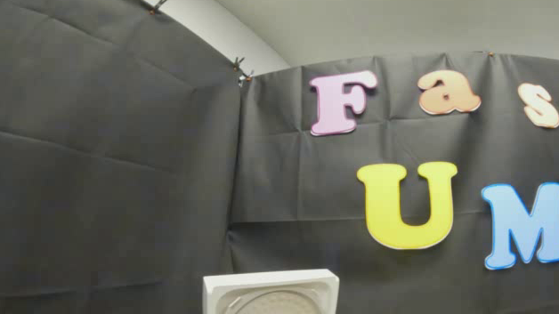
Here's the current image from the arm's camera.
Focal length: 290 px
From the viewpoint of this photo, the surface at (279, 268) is 0.999 metres away.
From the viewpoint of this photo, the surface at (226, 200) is 1.212 metres away.
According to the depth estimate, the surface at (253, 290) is 0.425 metres from the camera.
